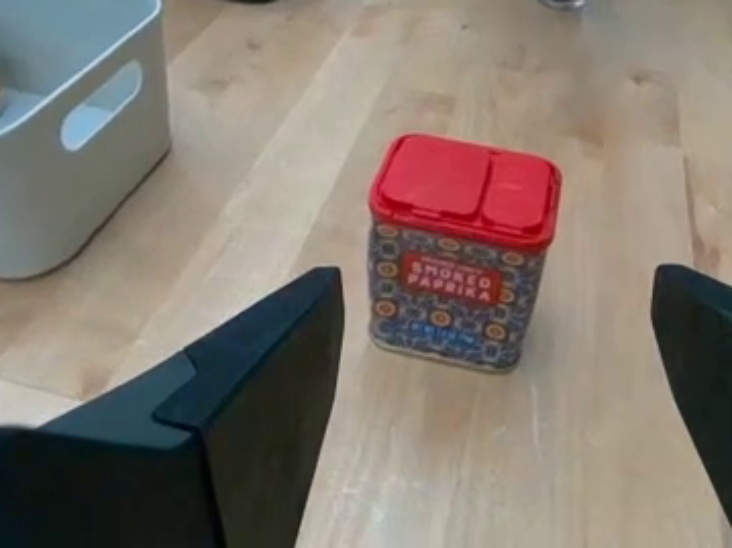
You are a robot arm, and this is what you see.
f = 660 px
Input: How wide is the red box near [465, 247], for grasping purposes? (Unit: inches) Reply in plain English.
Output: Edge to edge, the red box near [465, 247] spans 2.4 inches.
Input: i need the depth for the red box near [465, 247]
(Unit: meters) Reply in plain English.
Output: In camera coordinates, the red box near [465, 247] has a depth of 0.228 meters.
